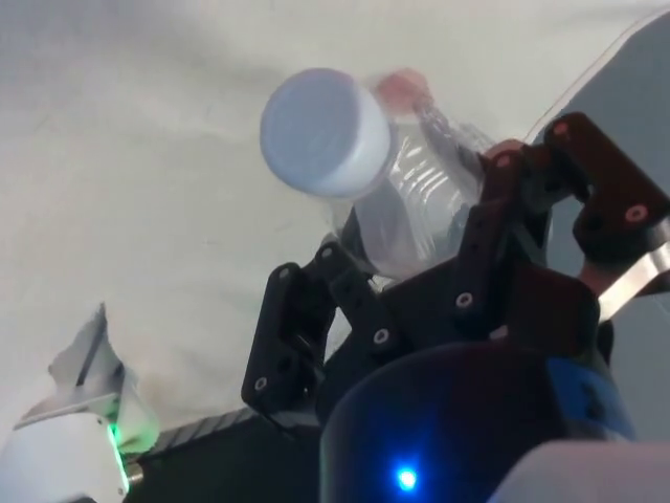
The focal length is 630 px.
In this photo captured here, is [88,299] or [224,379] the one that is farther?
[224,379]

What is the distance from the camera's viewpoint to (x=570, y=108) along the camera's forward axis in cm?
67.8

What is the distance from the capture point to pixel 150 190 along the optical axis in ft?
1.450

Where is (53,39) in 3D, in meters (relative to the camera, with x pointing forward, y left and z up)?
(0.308, 0.136, 0.107)

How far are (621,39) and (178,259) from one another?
0.449 meters

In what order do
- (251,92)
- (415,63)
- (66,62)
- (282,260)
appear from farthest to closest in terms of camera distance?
1. (282,260)
2. (415,63)
3. (251,92)
4. (66,62)

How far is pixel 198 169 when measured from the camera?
0.448 metres

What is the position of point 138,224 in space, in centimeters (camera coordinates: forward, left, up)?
(47.0, 14.6, 2.8)

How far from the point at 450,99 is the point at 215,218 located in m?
0.221

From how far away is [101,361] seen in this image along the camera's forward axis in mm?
636

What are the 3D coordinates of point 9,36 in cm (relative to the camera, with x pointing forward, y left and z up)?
(29.5, 15.0, 10.4)

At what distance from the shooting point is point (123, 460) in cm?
73.1

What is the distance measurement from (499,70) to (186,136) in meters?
0.278

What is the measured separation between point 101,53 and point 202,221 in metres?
0.195

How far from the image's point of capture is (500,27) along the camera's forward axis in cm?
48.6

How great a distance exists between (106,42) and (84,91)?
0.033 metres

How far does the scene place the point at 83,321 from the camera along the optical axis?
545 mm

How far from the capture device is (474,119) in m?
0.591

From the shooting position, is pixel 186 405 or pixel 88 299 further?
pixel 186 405

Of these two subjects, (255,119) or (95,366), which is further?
(95,366)

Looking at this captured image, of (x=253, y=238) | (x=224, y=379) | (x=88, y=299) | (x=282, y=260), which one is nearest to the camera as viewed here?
(x=88, y=299)

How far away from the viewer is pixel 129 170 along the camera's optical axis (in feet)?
1.360

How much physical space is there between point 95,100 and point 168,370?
0.440 metres
